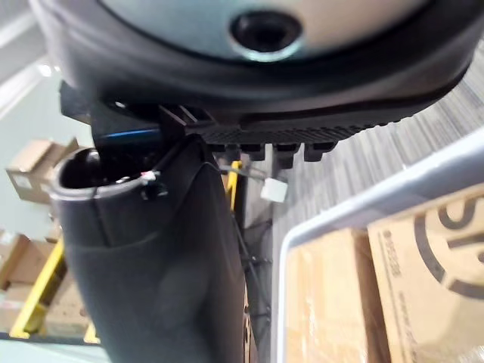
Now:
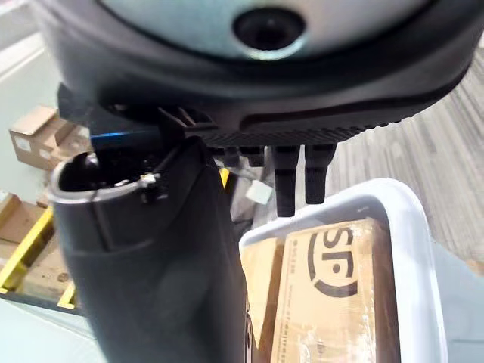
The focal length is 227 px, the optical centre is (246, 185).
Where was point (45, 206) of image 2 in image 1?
[55, 240]
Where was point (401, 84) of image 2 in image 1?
on the gripper
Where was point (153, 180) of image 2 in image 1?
moved
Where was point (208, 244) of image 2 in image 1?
on the gripper
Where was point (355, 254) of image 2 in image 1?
out of view
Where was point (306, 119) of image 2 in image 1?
on the gripper
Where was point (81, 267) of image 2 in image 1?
on the gripper
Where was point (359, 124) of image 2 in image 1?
on the gripper
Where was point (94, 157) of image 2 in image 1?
on the gripper
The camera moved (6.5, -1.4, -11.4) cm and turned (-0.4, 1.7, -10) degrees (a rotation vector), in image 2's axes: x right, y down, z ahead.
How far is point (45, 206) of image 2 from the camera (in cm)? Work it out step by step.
Match in image 1: (55, 240)
Lens distortion: small
Corrected for the turn = (55, 240) rotated by (0.4, -1.7, 10) degrees = (37, 204)
Parallax in x = 37 − 45 = -8 px, too small to triangulate
Estimated depth ≈ 121.4 cm
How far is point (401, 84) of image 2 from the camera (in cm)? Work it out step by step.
Match in image 1: it moves with the camera, so can't triangulate
Estimated depth ≈ 5.2 cm
